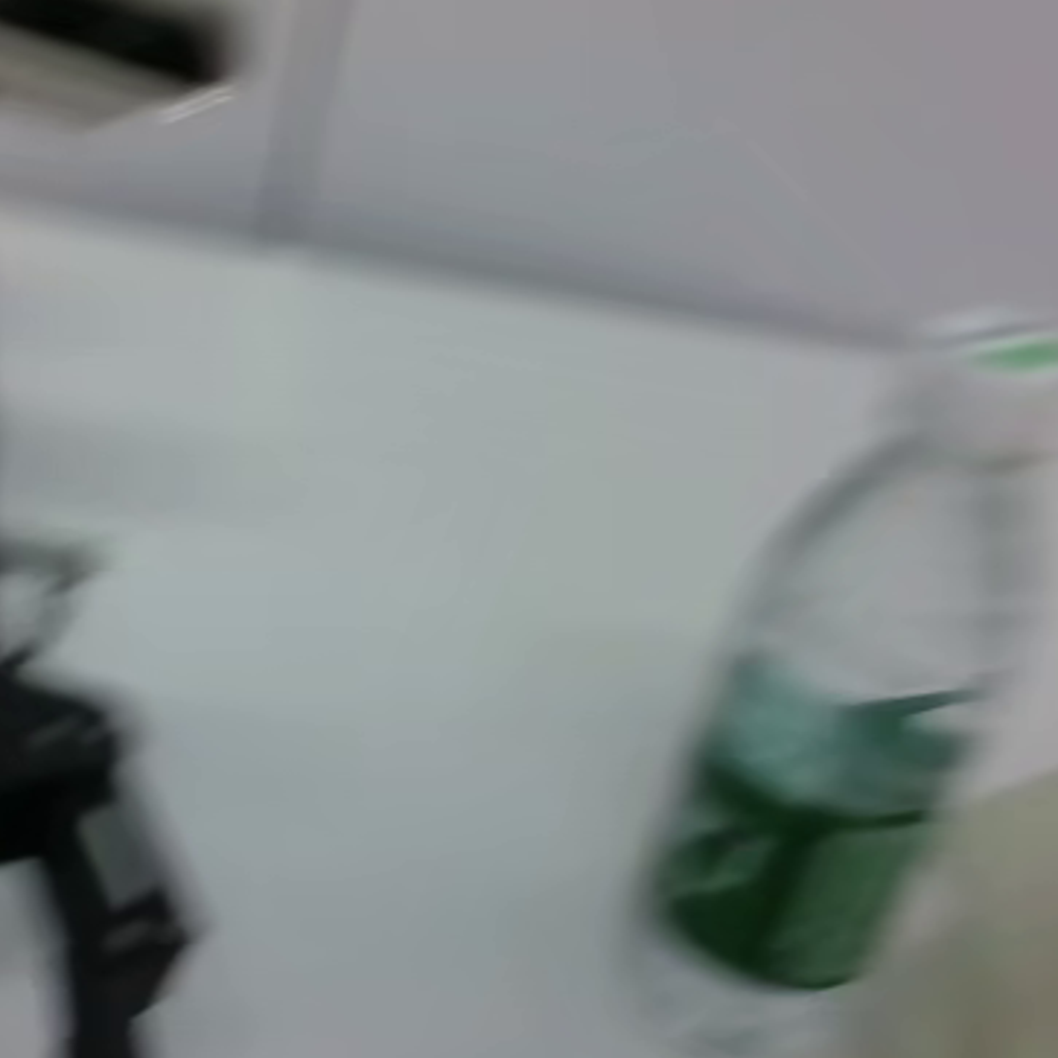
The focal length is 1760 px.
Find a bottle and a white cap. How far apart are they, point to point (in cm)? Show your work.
Bottle: pixel (890, 616), depth ≈ 36.1 cm
White cap: pixel (1006, 377), depth ≈ 33.4 cm
Offset in the image plane ≈ 4.7 cm
Depth offset = 36.1 - 33.4 = 2.7 cm
Distance = sqrt(offset in the image plane^2 + depth offset^2) = sqrt(4.7^2 + 2.7^2) = 5.4 cm
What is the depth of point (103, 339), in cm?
67.7
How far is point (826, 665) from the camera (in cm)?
36.9
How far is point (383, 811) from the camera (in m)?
0.481
